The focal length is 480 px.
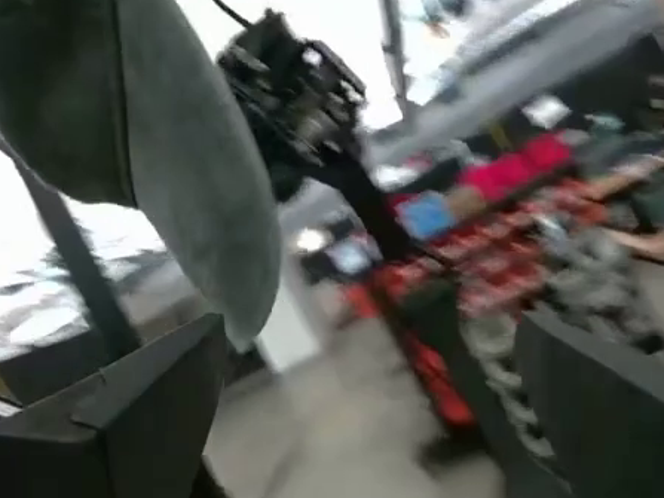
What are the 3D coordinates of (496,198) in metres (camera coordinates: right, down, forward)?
(0.799, -0.245, 2.339)

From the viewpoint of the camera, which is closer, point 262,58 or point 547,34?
point 262,58

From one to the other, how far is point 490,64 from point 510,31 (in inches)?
15.04

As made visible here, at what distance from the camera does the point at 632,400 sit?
0.234 feet

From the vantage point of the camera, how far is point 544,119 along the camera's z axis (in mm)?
5507

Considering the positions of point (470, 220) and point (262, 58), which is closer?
point (262, 58)

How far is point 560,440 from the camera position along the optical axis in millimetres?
89

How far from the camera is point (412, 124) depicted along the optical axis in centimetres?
560.4

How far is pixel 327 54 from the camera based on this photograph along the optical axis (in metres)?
0.33

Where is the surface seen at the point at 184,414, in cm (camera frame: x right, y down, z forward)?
(-2.5, 2.9, 8.1)

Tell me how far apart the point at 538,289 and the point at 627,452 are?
244.9cm

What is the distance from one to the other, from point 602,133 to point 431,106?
6.389 feet

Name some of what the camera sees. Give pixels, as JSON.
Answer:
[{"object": "cap", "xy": [127, 113]}]

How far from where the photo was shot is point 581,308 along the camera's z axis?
2330 mm

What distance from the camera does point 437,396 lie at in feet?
9.63

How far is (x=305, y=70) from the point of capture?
13.00 inches

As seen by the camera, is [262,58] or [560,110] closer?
[262,58]

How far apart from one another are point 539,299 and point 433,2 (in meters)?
3.65
